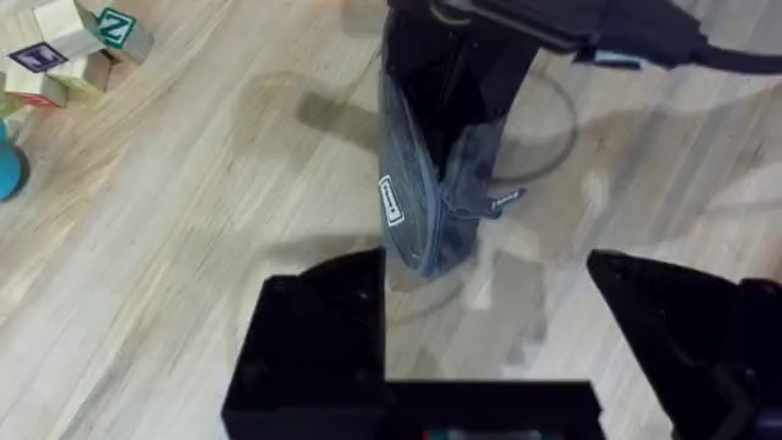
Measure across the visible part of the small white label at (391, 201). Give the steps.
True size ≈ 3.7 cm
Opposite edges: (385, 176), (397, 224)
Size in the image = √((397 - 385)² + (224 - 176)²) = 49 px
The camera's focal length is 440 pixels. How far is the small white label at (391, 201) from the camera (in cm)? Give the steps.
Depth = focal length · true size / size in the image = 440 · 3.7 / 49 = 33.2 cm
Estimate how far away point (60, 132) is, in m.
0.382
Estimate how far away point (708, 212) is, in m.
0.391
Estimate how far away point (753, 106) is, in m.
0.405
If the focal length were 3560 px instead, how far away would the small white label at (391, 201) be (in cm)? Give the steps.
Depth = focal length · true size / size in the image = 3560 · 3.7 / 49 = 268.8 cm
